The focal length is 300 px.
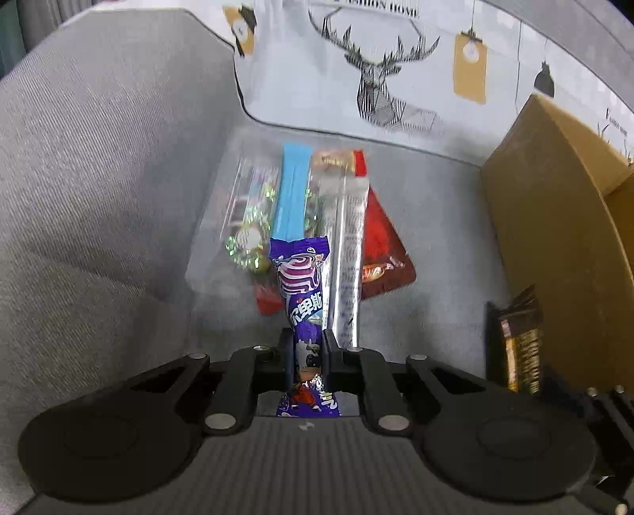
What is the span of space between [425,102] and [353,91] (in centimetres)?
10.2

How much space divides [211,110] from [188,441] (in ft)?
0.65

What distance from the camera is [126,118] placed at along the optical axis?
10.2 centimetres

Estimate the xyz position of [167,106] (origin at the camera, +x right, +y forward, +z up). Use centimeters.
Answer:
(-7.6, 12.6, 8.4)

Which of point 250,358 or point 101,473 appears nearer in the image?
point 101,473

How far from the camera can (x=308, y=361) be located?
135mm

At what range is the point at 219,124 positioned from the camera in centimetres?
20.1

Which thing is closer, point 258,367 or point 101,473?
point 101,473

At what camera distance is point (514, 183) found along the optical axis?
0.24 m

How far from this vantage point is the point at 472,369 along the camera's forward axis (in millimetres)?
196

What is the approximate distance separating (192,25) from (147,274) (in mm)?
178

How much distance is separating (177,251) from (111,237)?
67mm

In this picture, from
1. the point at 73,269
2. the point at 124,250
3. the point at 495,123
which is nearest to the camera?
the point at 73,269

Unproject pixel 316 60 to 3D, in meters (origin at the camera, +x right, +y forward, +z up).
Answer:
(0.008, 0.319, 0.269)

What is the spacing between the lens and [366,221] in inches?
9.35

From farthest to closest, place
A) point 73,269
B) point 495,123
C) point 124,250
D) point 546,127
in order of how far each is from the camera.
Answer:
point 495,123, point 546,127, point 124,250, point 73,269

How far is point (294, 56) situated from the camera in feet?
1.03

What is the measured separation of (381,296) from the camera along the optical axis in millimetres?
218

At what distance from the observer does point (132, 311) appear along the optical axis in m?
0.12

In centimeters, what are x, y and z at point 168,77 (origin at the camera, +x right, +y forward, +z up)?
(-7.9, 12.6, 10.5)

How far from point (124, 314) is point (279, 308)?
10.7 centimetres

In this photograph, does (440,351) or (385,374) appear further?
(440,351)

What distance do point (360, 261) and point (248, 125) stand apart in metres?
0.17
